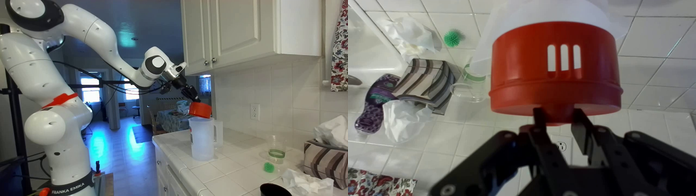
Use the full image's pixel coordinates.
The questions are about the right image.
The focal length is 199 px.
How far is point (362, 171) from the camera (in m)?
0.598
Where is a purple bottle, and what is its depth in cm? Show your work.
Pixel: (375, 105)
Opposite edges: (360, 132), (394, 75)
Size in the image = √((394 - 360)² + (132 - 75)²) = 66 px
Real size ≈ 21.3 cm
Depth = focal length × real size / size in the image = 199 × 21.3 / 66 = 64.2 cm
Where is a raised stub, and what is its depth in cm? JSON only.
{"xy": [558, 119], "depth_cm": 15.0}
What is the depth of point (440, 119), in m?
0.729
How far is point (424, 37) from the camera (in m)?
0.498
